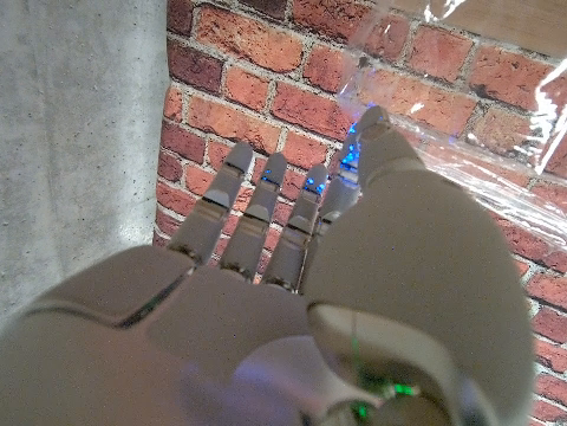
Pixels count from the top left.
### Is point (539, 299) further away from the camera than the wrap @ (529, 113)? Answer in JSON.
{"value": true}

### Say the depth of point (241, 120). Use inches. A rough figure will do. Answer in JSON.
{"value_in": 21}

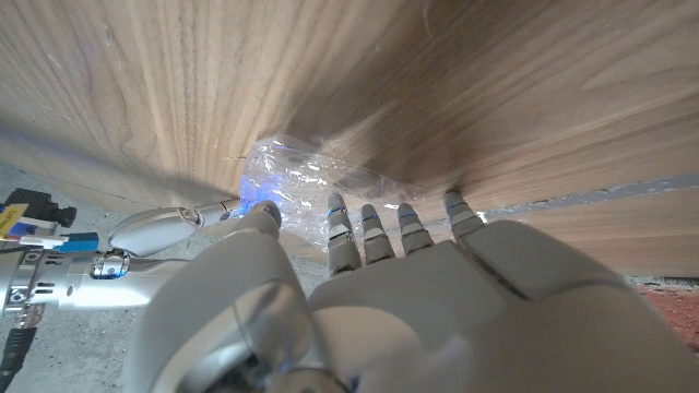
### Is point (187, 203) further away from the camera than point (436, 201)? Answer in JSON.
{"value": true}

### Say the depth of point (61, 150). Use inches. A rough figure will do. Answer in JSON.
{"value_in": 10}

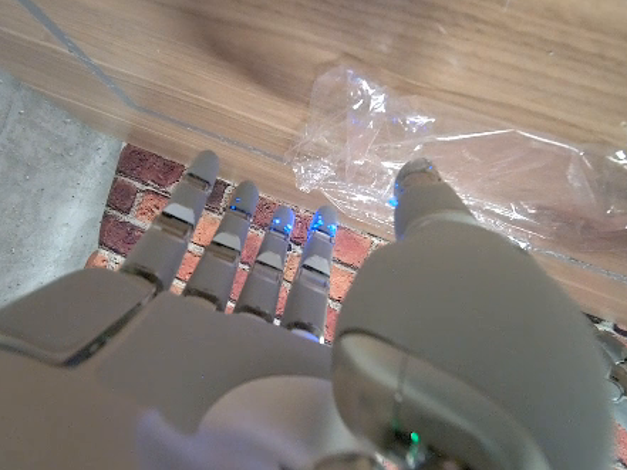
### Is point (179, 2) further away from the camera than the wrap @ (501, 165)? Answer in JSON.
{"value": false}

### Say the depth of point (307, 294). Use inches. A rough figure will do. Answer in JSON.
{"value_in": 5}

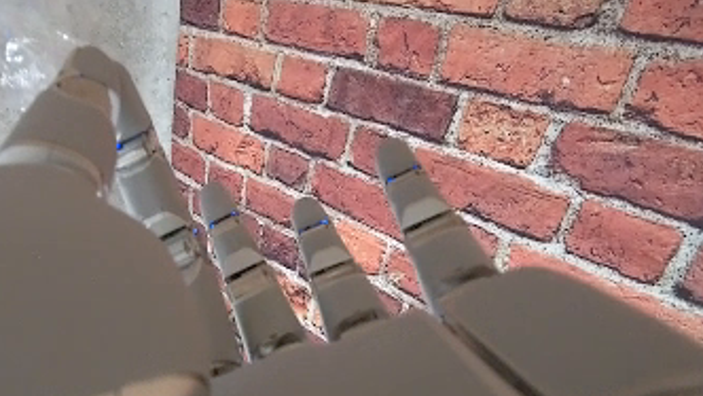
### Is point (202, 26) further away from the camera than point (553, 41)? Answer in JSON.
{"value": true}

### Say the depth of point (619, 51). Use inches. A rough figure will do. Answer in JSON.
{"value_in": 22}

